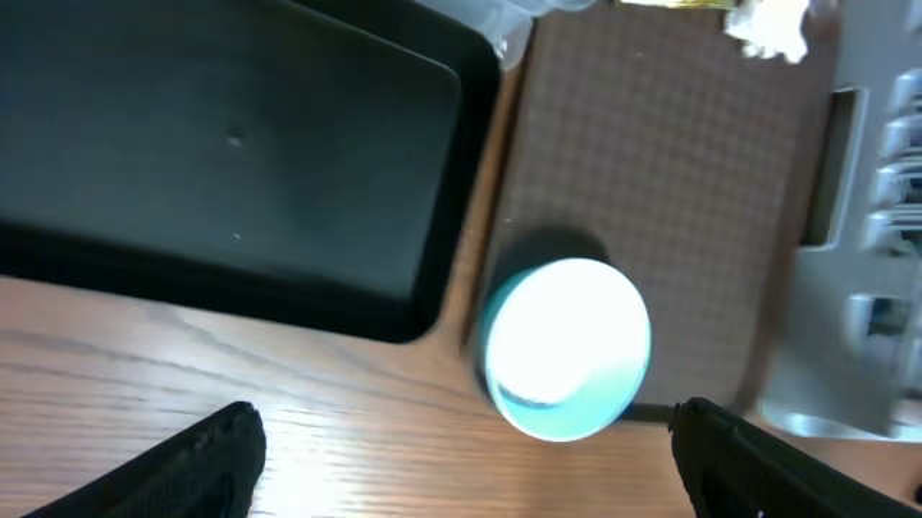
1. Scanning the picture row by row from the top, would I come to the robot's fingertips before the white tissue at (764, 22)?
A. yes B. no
B.
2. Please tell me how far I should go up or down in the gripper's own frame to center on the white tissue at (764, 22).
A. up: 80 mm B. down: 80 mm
A.
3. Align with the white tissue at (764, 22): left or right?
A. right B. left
A.
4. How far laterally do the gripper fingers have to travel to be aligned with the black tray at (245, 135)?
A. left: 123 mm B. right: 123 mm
A.
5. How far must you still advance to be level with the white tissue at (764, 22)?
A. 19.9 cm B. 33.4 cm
B.
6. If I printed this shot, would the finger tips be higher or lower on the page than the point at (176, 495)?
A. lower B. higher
B.
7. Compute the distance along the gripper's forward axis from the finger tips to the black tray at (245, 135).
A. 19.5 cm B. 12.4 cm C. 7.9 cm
A.
